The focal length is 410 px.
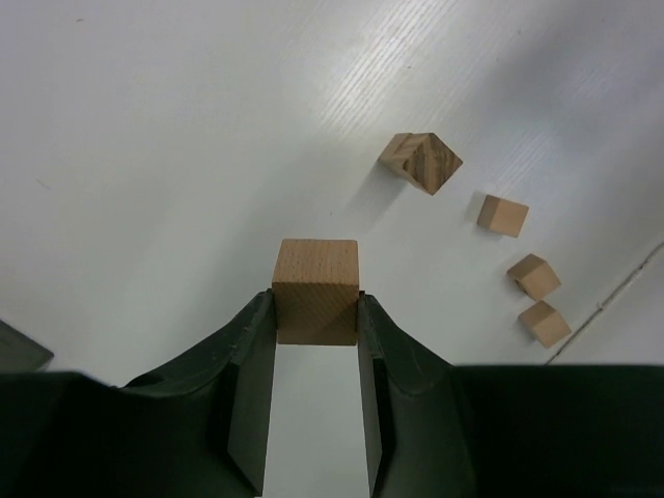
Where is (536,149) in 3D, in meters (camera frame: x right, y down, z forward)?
(0.188, -0.093, 0.378)

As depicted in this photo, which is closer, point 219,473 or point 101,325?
point 219,473

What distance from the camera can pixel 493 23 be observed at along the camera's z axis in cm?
35.0

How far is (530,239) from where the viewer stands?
40.0 cm

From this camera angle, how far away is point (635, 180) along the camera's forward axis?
1.271 feet

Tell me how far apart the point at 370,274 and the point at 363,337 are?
276 mm

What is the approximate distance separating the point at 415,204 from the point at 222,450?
337 mm

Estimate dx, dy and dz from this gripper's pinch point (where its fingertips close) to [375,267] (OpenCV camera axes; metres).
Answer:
(0.045, -0.001, 0.254)

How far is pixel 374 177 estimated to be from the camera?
0.38 m

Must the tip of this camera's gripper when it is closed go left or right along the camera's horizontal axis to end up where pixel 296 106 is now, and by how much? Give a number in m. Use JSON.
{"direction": "left", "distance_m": 0.029}

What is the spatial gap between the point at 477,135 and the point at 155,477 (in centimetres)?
37.9

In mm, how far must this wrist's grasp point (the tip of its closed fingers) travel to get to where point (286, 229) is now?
249

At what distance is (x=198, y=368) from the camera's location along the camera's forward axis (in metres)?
0.08

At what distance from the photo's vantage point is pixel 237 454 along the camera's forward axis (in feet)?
0.28

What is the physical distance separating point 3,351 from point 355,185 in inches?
14.87

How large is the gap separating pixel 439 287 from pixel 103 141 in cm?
34.7

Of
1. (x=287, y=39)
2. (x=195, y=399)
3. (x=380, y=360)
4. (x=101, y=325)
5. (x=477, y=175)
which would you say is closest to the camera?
(x=195, y=399)

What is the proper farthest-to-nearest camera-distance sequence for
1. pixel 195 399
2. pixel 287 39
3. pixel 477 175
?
pixel 477 175, pixel 287 39, pixel 195 399

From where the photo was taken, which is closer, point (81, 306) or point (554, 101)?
point (554, 101)

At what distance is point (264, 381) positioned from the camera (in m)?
0.12

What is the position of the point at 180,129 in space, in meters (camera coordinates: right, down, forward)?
(-0.141, -0.109, 0.366)

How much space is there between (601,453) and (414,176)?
0.25 meters

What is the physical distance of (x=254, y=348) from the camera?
104mm

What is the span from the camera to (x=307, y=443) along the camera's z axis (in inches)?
17.85

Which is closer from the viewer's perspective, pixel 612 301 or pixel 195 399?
pixel 195 399

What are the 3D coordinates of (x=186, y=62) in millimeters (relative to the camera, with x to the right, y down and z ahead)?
(-130, -163, 352)

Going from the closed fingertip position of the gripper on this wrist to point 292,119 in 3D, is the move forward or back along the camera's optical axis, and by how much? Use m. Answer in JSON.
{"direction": "forward", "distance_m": 0.217}
